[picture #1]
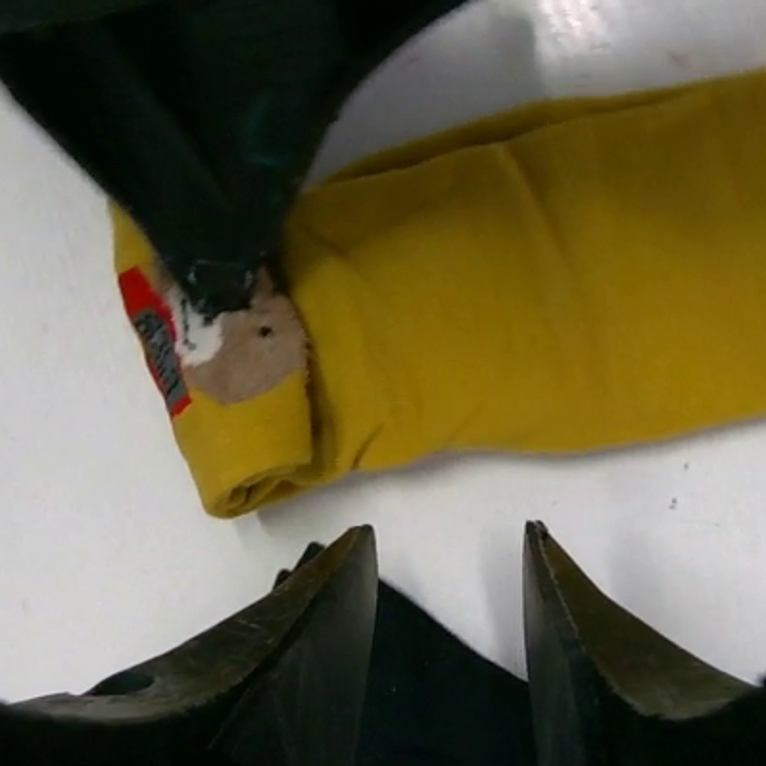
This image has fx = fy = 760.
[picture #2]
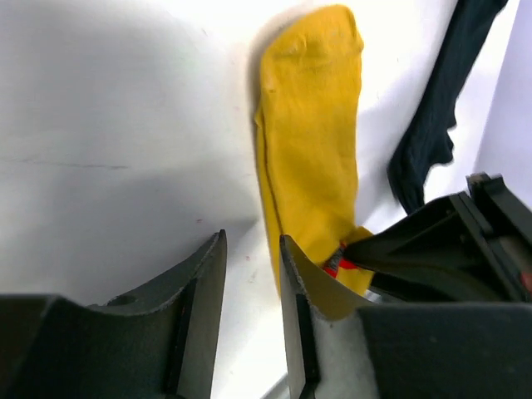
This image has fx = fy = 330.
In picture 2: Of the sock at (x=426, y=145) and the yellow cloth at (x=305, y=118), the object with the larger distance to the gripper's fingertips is the sock.
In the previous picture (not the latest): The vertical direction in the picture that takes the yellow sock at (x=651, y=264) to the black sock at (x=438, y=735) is down.
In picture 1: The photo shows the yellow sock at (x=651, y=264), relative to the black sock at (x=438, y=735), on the right.
